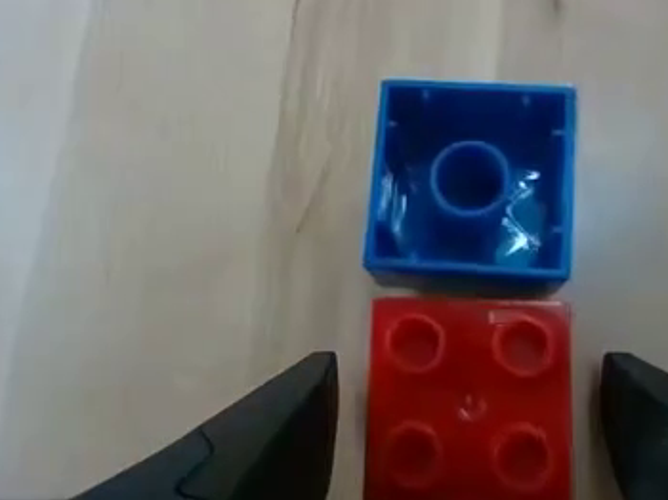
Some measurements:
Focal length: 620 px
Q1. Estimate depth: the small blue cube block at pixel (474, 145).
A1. approx. 9.7 cm

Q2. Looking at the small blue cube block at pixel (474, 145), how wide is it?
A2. approx. 3.1 cm

